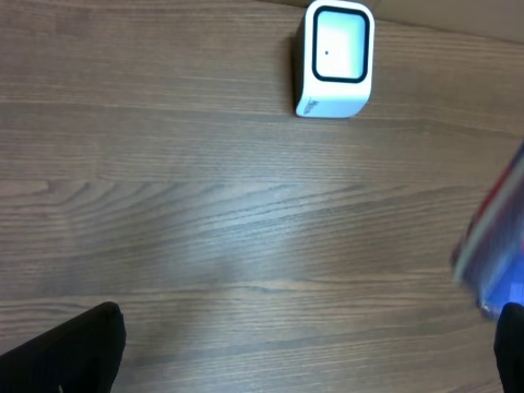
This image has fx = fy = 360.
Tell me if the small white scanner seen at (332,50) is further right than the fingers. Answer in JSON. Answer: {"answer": true}
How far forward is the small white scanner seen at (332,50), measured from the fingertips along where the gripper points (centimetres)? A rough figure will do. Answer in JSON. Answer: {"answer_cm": 38}
